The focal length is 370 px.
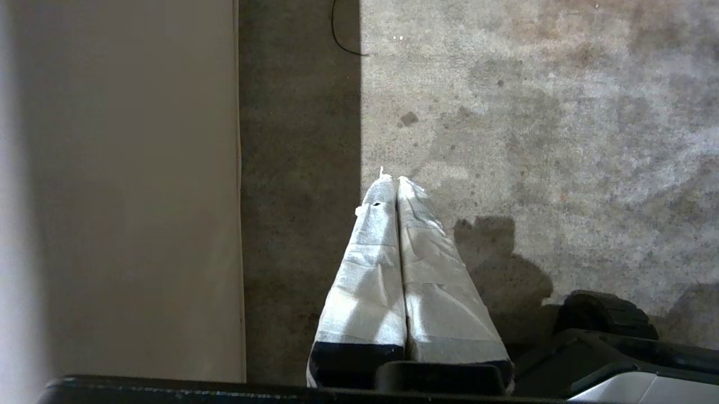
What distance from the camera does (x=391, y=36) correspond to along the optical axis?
20.01 inches

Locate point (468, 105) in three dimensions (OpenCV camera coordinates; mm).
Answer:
(156, -148, 516)

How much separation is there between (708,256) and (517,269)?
0.282 m

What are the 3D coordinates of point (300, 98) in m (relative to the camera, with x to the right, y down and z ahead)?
(-0.085, -0.160, 0.521)

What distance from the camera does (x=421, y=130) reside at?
52.2 cm

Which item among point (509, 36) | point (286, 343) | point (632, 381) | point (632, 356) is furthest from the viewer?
point (286, 343)

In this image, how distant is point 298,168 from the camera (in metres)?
0.532

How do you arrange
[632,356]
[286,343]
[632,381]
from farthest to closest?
[286,343]
[632,356]
[632,381]

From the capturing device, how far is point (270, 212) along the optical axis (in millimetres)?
540

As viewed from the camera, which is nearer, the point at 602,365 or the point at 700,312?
the point at 602,365

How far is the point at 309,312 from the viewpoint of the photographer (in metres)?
0.555

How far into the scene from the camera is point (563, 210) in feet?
1.737

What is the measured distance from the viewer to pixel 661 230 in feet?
1.738

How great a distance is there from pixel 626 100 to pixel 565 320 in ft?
1.077

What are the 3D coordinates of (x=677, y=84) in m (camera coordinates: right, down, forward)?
(0.449, -0.177, 0.506)

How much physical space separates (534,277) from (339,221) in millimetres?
304

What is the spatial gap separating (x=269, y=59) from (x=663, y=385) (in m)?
0.566

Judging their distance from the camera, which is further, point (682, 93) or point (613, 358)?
point (682, 93)

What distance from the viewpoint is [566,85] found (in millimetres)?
509

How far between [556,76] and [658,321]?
40.2 centimetres

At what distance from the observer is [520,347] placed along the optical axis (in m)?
0.556

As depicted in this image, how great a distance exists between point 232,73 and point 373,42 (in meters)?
0.256

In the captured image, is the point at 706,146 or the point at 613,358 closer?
the point at 613,358
